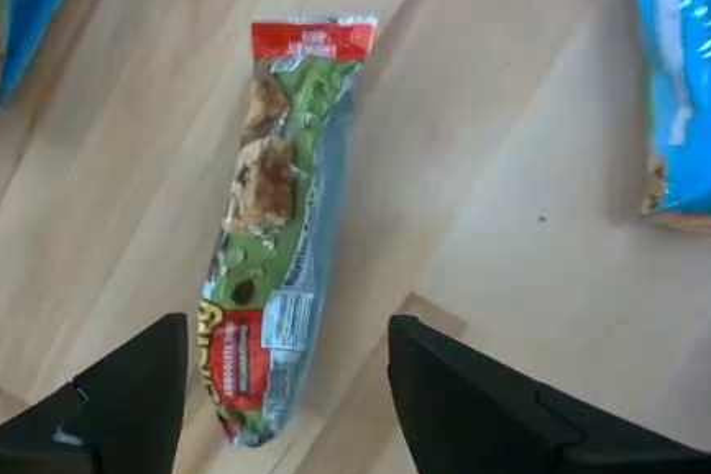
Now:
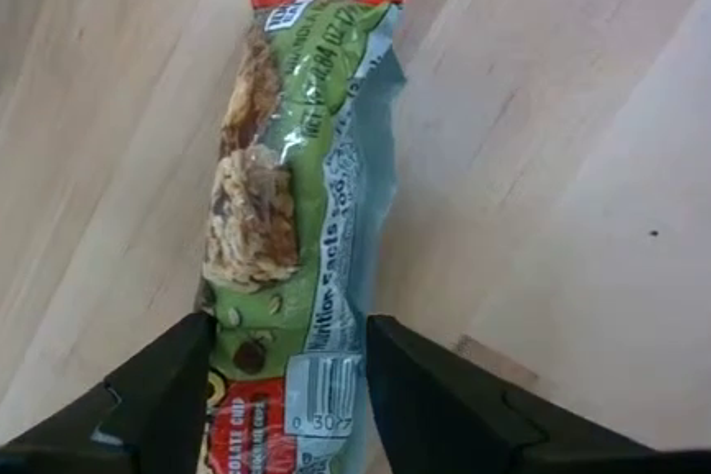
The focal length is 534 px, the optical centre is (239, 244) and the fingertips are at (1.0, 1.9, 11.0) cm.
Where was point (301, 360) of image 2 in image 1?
[277, 295]
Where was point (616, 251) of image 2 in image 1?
[515, 232]
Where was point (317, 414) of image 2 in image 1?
[283, 334]
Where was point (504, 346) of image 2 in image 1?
[441, 300]
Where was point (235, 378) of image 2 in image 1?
[230, 308]
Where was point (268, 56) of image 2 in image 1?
[276, 86]
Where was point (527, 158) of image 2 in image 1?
[447, 168]
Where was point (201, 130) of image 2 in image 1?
[224, 143]
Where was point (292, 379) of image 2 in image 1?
[269, 309]
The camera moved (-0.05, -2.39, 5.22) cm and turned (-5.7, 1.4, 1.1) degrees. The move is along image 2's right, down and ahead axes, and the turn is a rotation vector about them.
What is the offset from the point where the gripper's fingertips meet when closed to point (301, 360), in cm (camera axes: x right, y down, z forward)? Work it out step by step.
In image 1: (277, 295)
Lens distortion: small
Without the rotation = (277, 295) rotated by (5.7, -1.4, -1.1) degrees = (264, 241)
Parallax in y = 241 - 360 = -119 px
Pixels from centre = 241 - 244 = -3 px
Depth = (focal length * move down - pixels from centre * move ahead) / parallax = (534 * (-2.39) - (-3) * 5.22) / (-119) = (-1276.26 - (-15.66)) / (-119) = -1260.6 / (-119) = 10.6 cm
Right of the camera = (x - centre x) * depth / focal length = (301 - 239) * 10.6 / 534 = 1.2 cm
Down from the camera = (y - centre y) * depth / focal length = (360 - 244) * 10.6 / 534 = 2.3 cm
Offset = (right, down, depth) - fingertips = (1.2, 2.3, 10.6) - (1.0, 1.9, 11.0) = (0.2, 0.4, -0.4) cm
Between the fingers? yes
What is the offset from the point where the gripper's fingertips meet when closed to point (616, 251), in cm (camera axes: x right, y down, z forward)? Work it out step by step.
In image 1: (515, 232)
Lens distortion: small
Without the rotation = (515, 232) rotated by (5.7, -1.4, -1.1) degrees = (500, 174)
Parallax in x = 500 - 616 = -116 px
Pixels from centre = 500 - 239 = 261 px
Depth = (focal length * move right - pixels from centre * move ahead) / parallax = (534 * (-0.05) - 261 * 5.22) / (-116) = (-26.7 - 1362.42) / (-116) = -1389.12 / (-116) = 12.0 cm
Right of the camera = (x - centre x) * depth / focal length = (616 - 239) * 12.0 / 534 = 8.5 cm
Down from the camera = (y - centre y) * depth / focal length = (251 - 244) * 12.0 / 534 = 0.2 cm
Offset = (right, down, depth) - fingertips = (8.5, 0.2, 12.0) - (1.0, 1.9, 11.0) = (7.5, -1.7, 1.0) cm
Between the fingers? no
